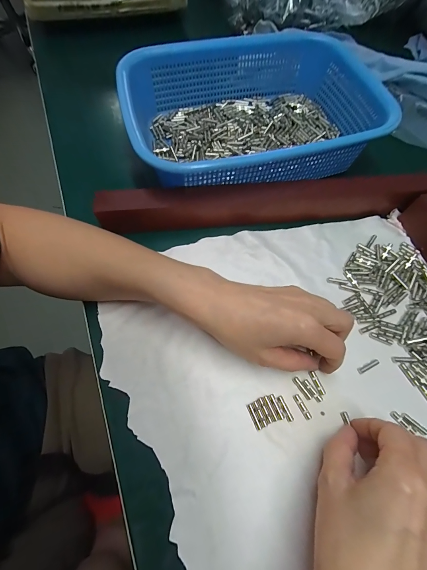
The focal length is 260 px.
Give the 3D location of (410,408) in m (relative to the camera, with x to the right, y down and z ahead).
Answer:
(0.166, 0.104, 0.217)

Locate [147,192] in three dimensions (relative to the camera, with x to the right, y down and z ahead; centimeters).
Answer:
(-6.6, -9.2, 26.0)

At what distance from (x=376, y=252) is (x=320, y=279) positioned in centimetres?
7.3

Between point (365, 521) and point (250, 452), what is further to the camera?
point (250, 452)

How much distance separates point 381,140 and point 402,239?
160 millimetres

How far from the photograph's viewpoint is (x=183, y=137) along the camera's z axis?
336mm

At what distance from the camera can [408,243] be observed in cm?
28.3

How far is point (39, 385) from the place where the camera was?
0.365 meters

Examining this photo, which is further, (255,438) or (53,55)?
(53,55)

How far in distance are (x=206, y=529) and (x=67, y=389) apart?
28.6 centimetres

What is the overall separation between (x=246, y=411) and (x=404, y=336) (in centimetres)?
16.4

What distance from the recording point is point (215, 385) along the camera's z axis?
8.81 inches

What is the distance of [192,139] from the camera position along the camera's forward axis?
0.331 m

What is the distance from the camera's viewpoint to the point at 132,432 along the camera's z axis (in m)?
0.210

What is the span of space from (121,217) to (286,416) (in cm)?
23.8

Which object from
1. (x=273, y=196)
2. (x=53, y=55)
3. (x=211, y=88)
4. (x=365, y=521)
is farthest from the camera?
(x=53, y=55)

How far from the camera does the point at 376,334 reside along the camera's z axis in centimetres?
24.2

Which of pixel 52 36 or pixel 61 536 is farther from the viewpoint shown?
pixel 52 36

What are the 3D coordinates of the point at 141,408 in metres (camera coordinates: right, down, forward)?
(-0.059, 0.101, 0.216)

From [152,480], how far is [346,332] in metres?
0.188

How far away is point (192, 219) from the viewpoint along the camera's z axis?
28.1 centimetres

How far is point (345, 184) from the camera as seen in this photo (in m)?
0.280

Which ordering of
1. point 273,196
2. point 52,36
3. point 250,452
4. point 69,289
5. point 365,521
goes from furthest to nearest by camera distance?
point 52,36 > point 273,196 > point 69,289 > point 250,452 > point 365,521
